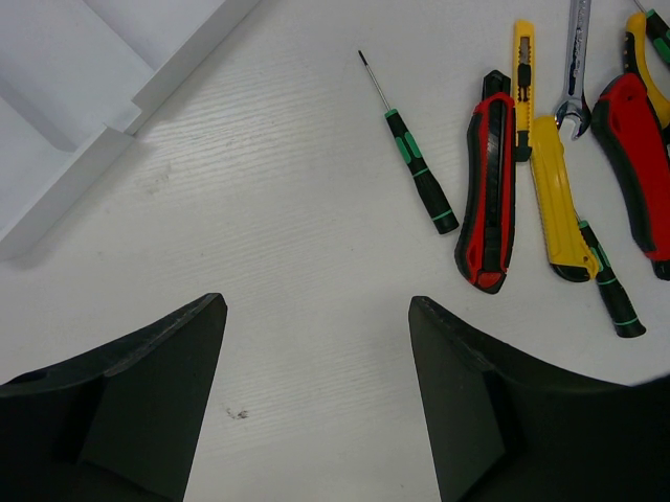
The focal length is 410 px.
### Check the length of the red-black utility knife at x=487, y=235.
15.5 cm

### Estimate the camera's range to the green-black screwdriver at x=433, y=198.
29.5 cm

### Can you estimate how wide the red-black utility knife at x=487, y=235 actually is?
3.2 cm

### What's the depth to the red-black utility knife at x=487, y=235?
29.5 cm

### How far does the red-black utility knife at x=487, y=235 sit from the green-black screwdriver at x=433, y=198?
4.7 cm

